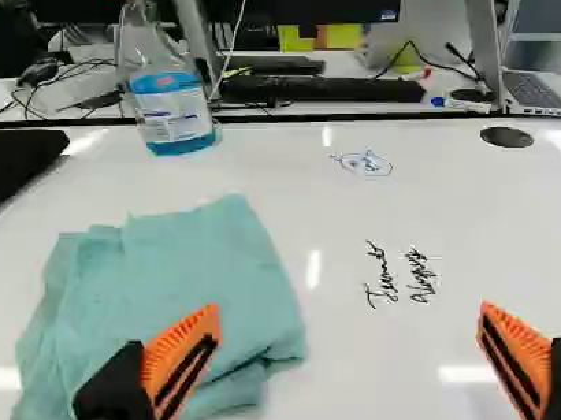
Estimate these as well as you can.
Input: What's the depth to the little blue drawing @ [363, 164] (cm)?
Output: 50
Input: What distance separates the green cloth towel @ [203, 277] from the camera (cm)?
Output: 30
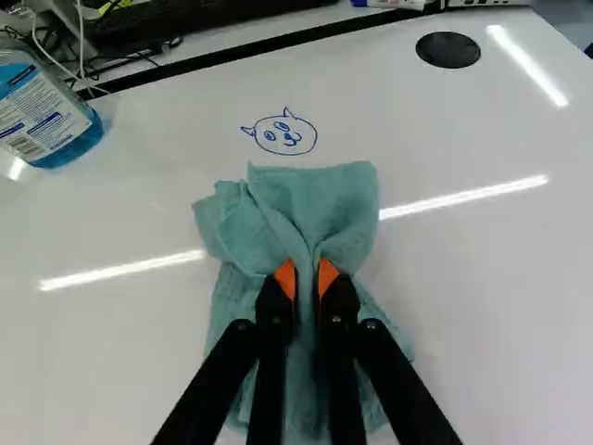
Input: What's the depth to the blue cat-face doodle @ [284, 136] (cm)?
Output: 28
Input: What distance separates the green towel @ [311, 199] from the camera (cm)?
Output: 18
